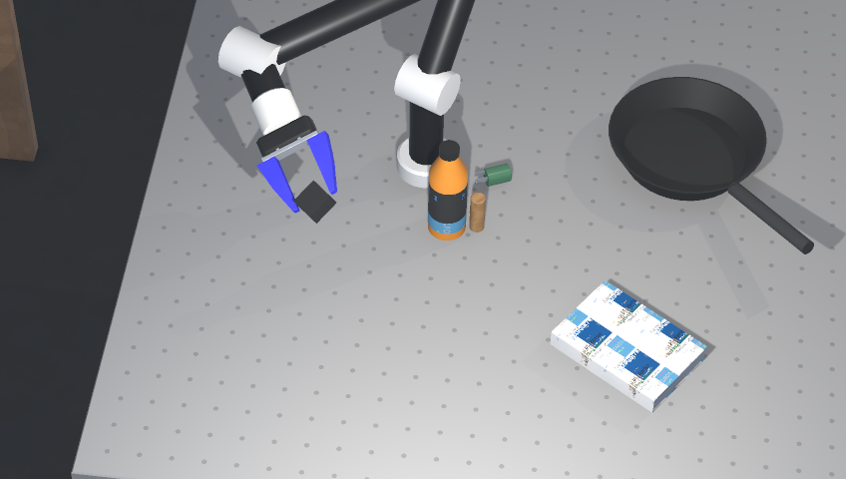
Question: What depth does the camera see the block at pixel [314, 202] at? (Unit: feet) Leave out the unit.
Answer: 10.1

Question: Quick check: how far is pixel [169, 189] from the cylinder at pixel [477, 212]? (Unit: feet) Leave out the unit.
Answer: 1.5

Question: How far do you reckon the book at pixel [629, 345] is from the plug at pixel [495, 175]? (Unit: feet) Leave out the unit.
Answer: 1.2

Question: Where along the depth axis is the book at pixel [629, 345], counting from the camera? (Unit: feet) Leave out the unit.
Answer: 10.4

Question: Depth of the plug at pixel [495, 175] from the viewer? (Unit: feet) Leave out the unit.
Answer: 11.1

Question: Need depth of the cylinder at pixel [477, 212] from the camera. (Unit: feet) Leave out the unit.
Answer: 10.9

